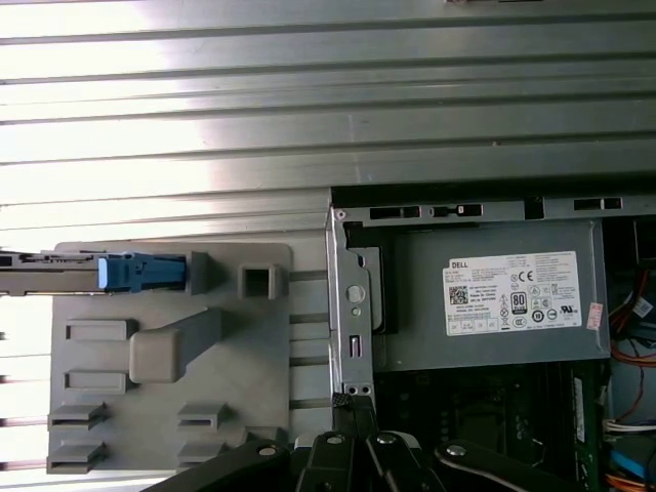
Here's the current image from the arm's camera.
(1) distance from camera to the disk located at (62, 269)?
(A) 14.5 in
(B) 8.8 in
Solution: (B) 8.8 in
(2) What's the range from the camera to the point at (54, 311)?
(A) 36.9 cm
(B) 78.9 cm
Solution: (A) 36.9 cm
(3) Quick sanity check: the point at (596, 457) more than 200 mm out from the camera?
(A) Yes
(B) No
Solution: (A) Yes
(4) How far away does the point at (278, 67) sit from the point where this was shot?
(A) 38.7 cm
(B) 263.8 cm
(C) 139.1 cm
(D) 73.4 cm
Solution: (A) 38.7 cm
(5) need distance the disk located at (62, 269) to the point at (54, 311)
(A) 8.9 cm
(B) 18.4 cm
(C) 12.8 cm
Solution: (B) 18.4 cm
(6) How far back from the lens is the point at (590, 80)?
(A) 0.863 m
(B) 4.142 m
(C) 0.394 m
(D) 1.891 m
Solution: (C) 0.394 m
